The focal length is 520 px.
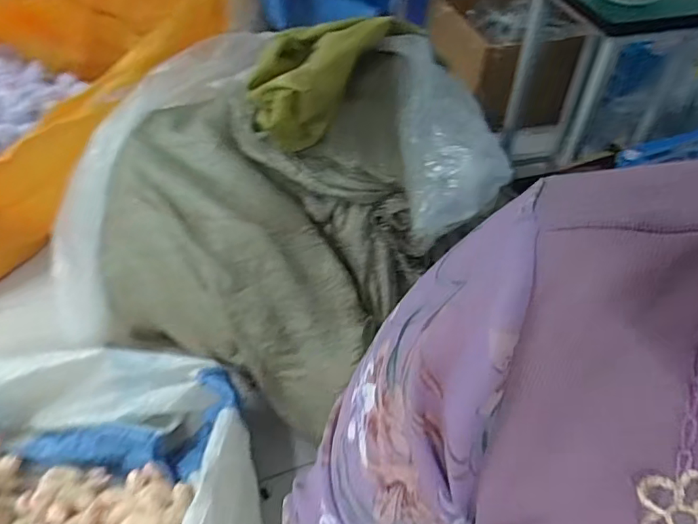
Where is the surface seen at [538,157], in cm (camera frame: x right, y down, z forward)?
(53.6, -29.4, 145.8)

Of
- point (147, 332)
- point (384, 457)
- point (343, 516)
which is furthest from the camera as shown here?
point (147, 332)

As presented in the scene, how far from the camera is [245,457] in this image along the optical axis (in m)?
0.791

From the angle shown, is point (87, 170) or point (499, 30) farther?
point (499, 30)

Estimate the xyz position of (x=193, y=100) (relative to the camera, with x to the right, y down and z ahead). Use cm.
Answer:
(-34.1, -35.3, 113.4)

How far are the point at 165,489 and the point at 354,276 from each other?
1.509 ft

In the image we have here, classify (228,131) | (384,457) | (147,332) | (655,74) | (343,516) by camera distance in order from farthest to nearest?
(655,74)
(147,332)
(228,131)
(343,516)
(384,457)

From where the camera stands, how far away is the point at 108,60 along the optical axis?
1651mm

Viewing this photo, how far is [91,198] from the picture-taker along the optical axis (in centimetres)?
101.0

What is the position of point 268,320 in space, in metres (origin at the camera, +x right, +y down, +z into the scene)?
(-0.132, 0.096, 0.842)

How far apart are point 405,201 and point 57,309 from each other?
2.414 ft

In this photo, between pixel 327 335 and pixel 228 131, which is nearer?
pixel 327 335

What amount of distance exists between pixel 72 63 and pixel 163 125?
903 millimetres

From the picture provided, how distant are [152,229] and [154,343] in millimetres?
374

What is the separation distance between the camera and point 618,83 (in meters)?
1.355

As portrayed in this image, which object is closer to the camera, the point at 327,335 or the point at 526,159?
the point at 327,335

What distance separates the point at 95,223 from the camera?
1010 mm

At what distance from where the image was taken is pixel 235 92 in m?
1.090

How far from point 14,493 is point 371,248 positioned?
0.742m

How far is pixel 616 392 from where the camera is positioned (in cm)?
18.3

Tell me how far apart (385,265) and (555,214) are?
726 mm

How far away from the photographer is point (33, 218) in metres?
1.231

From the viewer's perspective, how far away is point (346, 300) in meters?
0.880
